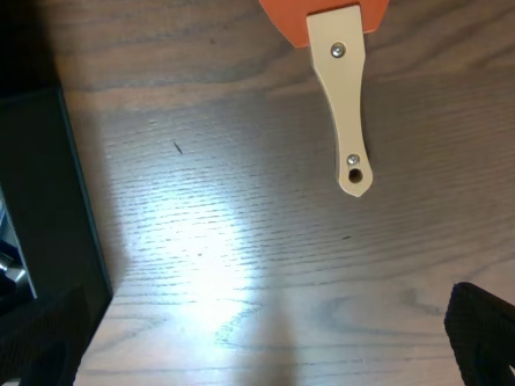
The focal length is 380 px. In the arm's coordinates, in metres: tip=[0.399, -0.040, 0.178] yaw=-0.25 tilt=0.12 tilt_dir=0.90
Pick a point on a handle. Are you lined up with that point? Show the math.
Handle: pixel (333, 26)
Spot straight below the gripper: (254, 141)
Gap right in the image ≈ 0.048 m
Gap up in the image ≈ 0.077 m
Image right, in the arm's axes = (cos(yaw), sin(yaw)) = (cos(-0.25), sin(-0.25)) = (0.969, -0.247)
Image up, in the arm's axes = (-sin(yaw), cos(yaw)) = (0.247, 0.969)
Move = gap right × image right + gap up × image up = 0.048 × (0.969, -0.247) + 0.077 × (0.247, 0.969) = (0.066, 0.063) m
Target = tip + move = (0.399, -0.040) + (0.066, 0.063) = (0.465, 0.023) m
Distance to move = √(0.066² + 0.063²) = 0.091 m
Lined up (within 0.02 m)? 0.091 ≥ 0.02, so no
